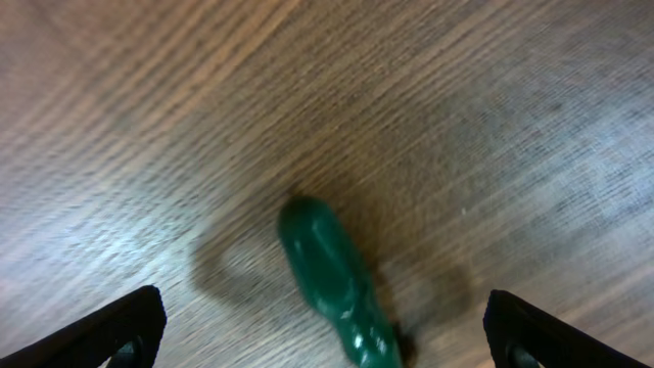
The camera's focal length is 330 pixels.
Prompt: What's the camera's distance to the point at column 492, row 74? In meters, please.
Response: Approx. 0.090 meters

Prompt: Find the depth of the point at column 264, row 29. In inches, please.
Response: Approx. 3.6 inches

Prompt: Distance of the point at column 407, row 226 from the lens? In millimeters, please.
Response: Approx. 100 millimeters

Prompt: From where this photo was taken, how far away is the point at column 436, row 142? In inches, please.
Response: Approx. 3.7 inches

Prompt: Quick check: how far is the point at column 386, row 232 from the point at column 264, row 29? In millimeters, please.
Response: Approx. 68 millimeters

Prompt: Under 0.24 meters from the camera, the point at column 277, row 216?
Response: Yes

